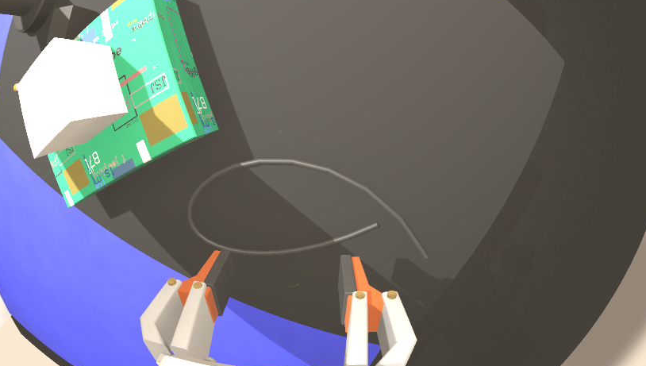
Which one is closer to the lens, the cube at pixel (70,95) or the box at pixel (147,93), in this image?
the cube

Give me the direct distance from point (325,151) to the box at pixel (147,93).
approx. 13.2 cm

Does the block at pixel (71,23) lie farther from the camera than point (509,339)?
no

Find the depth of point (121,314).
approx. 25.0 cm

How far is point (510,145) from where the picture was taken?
approx. 19.4 cm

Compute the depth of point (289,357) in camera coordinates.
approx. 26.5 cm

